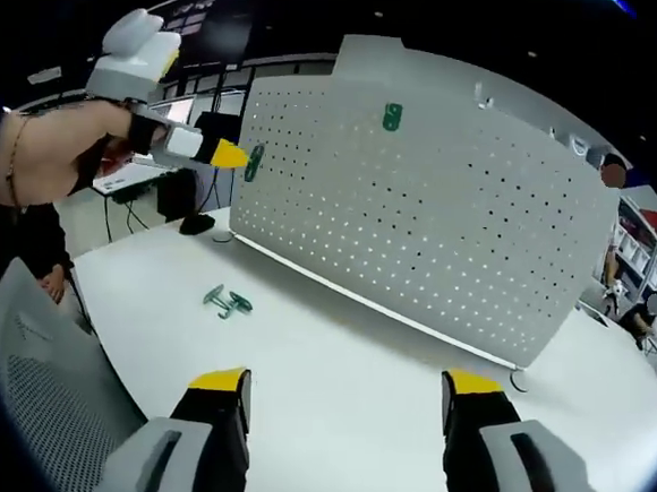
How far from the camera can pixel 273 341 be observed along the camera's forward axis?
0.30 meters

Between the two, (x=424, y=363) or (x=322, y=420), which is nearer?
(x=322, y=420)

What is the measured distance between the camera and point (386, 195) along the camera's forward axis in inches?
13.78

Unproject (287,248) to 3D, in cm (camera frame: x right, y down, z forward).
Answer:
(-8.3, 0.4, 47.5)

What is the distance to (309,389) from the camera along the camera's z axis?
0.24m

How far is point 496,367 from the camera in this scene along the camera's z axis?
30.5cm

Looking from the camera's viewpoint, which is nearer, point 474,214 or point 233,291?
point 474,214

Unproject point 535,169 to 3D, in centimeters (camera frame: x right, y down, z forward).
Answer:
(28.2, -11.4, 22.6)

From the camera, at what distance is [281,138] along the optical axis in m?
0.41

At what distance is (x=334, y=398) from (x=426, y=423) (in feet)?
0.39

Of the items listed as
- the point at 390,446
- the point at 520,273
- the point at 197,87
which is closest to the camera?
the point at 390,446

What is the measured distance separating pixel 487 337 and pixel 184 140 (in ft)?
1.58

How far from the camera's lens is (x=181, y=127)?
0.14 m

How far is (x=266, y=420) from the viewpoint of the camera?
0.19 metres

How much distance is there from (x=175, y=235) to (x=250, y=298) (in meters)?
0.29

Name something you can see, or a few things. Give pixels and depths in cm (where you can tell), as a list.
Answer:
- black mouse (196,223): 54.0 cm
- white table (340,356): 29.7 cm
- grey mesh chair (34,379)
- hook assembly (255,161): 23.5 cm

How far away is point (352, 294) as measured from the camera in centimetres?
43.6
